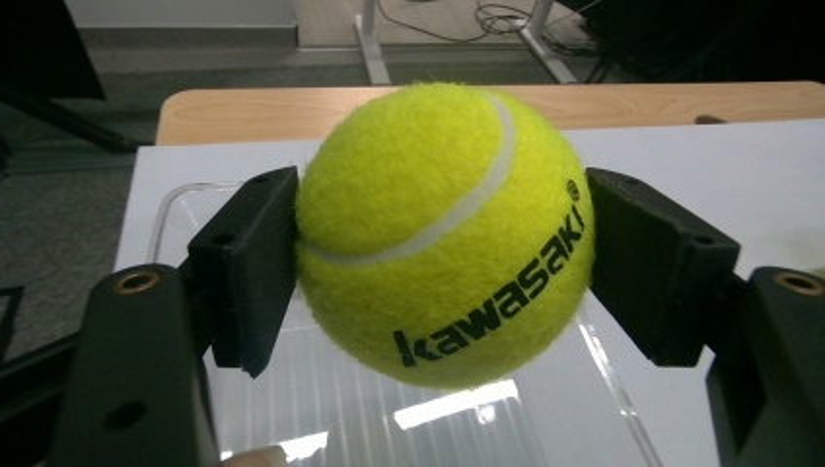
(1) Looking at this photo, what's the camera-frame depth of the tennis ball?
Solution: 8.0 centimeters from the camera.
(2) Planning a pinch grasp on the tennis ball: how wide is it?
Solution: I'd estimate 6.6 centimeters.
